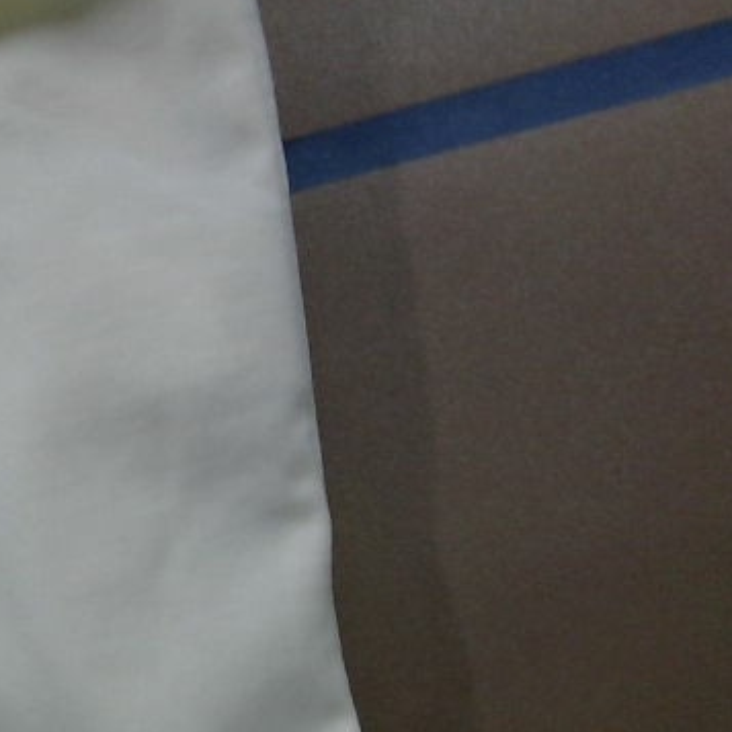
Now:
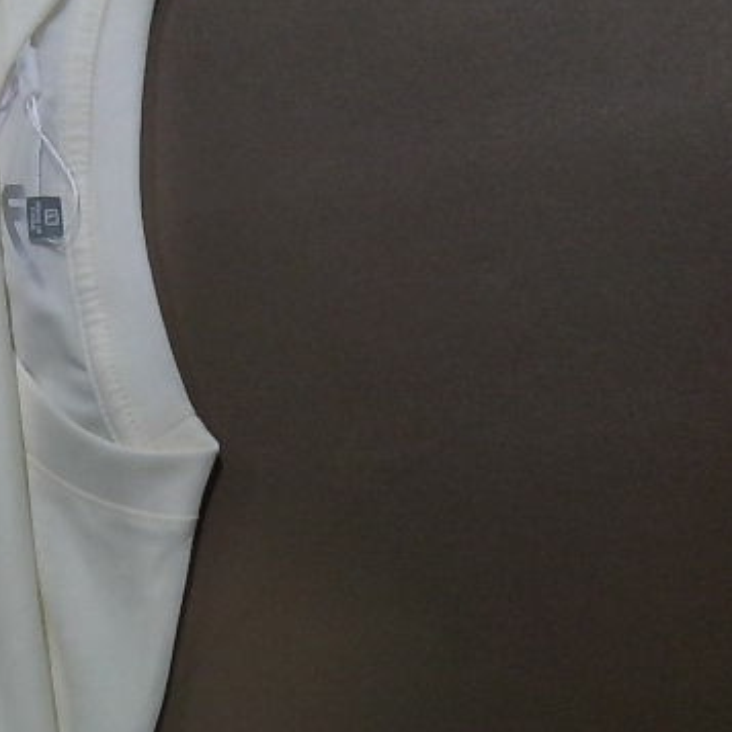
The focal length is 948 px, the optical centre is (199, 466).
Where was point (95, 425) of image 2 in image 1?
out of view
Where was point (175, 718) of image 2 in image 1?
out of view
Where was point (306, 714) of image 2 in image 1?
out of view
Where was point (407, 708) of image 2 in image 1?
out of view
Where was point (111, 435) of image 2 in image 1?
out of view
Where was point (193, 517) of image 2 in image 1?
out of view
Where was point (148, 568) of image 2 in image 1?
out of view
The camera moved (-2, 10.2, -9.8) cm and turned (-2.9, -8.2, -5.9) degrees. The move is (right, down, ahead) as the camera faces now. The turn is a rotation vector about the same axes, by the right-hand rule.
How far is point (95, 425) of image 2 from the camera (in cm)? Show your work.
Same point in image 1: out of view, so can't triangulate
Estimated depth ≈ 30.7 cm
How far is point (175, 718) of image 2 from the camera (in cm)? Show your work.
Same point in image 1: out of view, so can't triangulate
Estimated depth ≈ 29.6 cm
